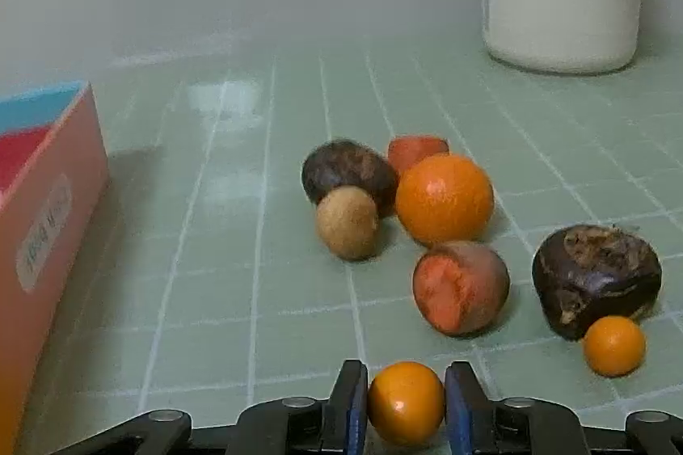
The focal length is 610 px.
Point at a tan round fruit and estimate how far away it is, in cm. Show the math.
Position in the image: (347, 223)
Edge pixels: (348, 186), (348, 261)
Apparent size = 261 − 186 = 75 px
Real size ≈ 2.9 cm
Depth = focal length × real size / apparent size = 610 × 2.9 / 75 = 23.6 cm
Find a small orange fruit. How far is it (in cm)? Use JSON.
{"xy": [406, 402], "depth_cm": 14.3}
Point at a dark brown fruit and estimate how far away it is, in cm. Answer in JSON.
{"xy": [598, 280], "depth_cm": 18.6}
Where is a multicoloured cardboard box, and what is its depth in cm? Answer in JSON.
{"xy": [4, 255], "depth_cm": 17.2}
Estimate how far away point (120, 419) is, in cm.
17.1
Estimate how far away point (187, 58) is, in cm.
51.7
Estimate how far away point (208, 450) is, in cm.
9.0
